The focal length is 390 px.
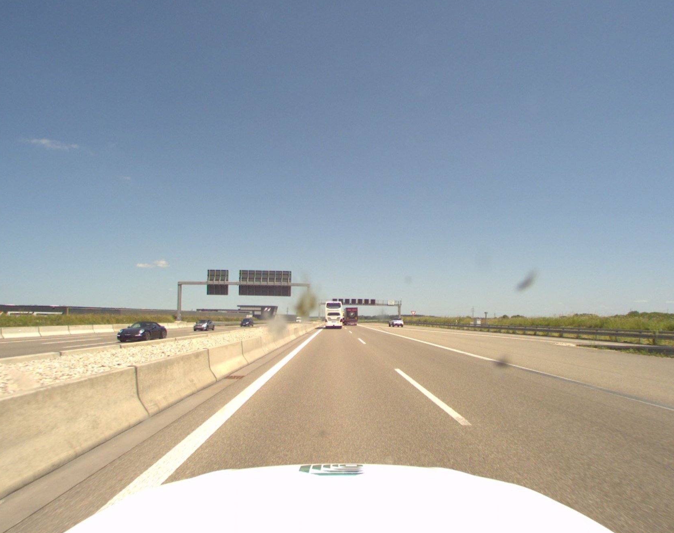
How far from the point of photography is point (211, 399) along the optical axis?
7.20 m

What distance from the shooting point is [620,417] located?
580 cm

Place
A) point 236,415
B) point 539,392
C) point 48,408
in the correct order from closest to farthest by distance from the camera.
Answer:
point 48,408 < point 236,415 < point 539,392

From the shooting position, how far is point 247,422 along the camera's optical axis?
219 inches

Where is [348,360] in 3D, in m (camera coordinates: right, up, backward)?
(0.43, -3.47, -14.36)

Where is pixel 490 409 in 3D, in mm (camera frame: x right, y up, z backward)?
(2535, -2352, -6339)

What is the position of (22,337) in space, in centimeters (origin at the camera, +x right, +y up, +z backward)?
(-2389, -535, -2862)

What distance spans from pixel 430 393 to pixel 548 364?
7180 mm

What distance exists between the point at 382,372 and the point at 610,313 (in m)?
33.8

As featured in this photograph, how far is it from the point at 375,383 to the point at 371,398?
5.46 ft

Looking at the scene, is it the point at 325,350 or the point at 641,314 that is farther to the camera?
the point at 641,314

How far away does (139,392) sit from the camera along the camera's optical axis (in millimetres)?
5884

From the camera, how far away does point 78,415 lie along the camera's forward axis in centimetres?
441

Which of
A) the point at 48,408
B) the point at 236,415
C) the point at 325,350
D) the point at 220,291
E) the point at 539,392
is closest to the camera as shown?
the point at 48,408

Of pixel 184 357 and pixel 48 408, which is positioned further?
pixel 184 357

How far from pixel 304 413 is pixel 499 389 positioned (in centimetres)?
452

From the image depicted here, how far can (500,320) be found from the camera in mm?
53304

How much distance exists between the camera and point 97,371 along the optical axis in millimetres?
5711

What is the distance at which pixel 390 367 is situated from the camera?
12243 mm

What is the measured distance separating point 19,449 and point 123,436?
156 centimetres

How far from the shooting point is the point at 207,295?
65.5 meters

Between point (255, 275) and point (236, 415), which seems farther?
point (255, 275)

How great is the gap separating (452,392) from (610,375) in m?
5.21
